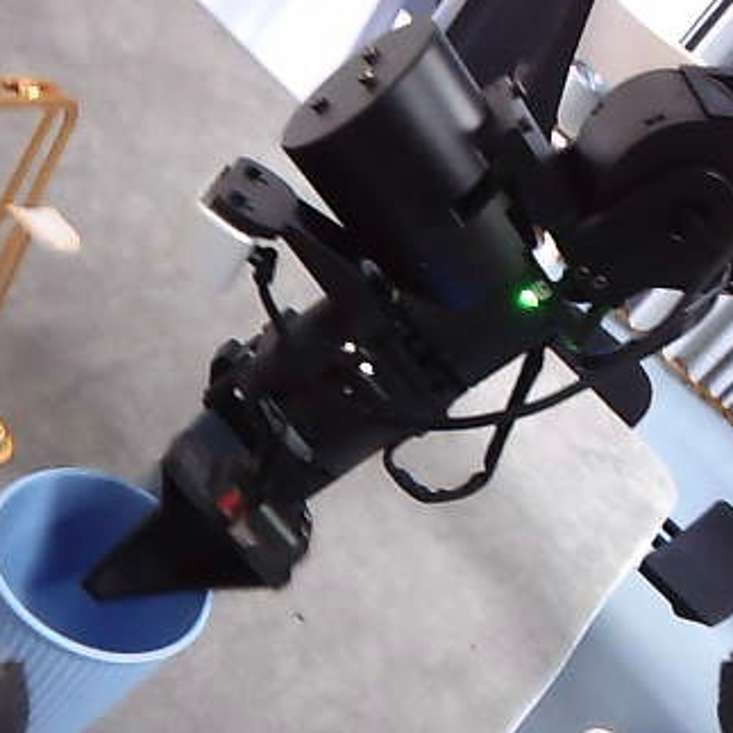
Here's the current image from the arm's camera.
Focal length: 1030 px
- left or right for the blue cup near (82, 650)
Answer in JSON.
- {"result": "left"}
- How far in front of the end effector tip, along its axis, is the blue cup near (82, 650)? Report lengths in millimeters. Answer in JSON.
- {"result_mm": 179}
